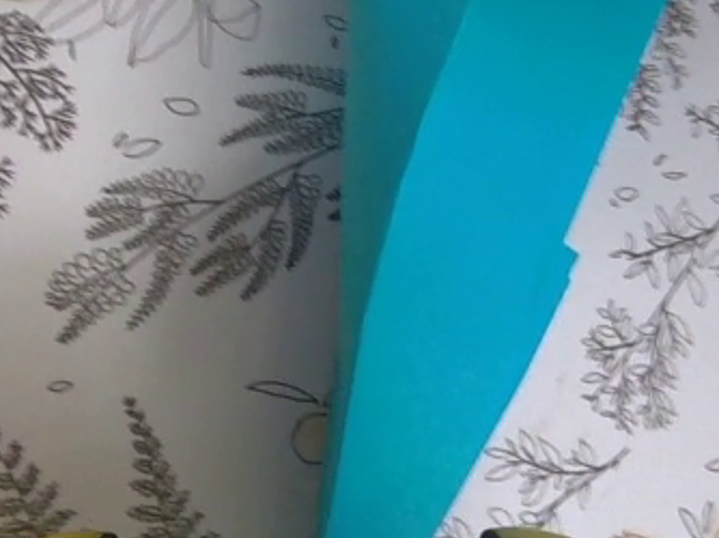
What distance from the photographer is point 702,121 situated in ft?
0.614

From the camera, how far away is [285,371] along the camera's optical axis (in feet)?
0.442

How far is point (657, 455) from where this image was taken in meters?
0.163

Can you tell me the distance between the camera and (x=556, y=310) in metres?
0.159

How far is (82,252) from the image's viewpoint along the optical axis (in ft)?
0.409

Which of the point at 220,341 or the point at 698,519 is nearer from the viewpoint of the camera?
the point at 220,341

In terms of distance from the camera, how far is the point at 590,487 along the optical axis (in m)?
0.155

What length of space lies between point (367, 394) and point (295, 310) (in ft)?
0.078

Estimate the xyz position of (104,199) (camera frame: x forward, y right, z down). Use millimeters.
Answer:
(128, -40, -11)

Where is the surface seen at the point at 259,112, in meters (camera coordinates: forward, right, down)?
(0.142, -0.017, -0.027)

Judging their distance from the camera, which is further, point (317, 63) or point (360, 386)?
point (317, 63)

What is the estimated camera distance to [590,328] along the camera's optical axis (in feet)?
0.533

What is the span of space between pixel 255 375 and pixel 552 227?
0.060 m

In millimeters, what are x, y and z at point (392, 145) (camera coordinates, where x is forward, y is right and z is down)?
(115, 4, -17)

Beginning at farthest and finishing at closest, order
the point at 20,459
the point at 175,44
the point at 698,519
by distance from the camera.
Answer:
1. the point at 698,519
2. the point at 175,44
3. the point at 20,459

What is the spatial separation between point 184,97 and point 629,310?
0.094 meters

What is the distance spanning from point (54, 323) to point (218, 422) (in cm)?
2.9

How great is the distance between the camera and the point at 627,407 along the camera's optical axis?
162 mm

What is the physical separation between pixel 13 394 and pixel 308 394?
0.046 meters

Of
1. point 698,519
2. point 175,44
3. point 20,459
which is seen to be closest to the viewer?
point 20,459

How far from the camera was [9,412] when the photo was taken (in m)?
0.116

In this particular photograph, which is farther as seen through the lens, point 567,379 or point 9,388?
point 567,379

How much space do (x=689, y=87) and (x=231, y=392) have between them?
0.404ft
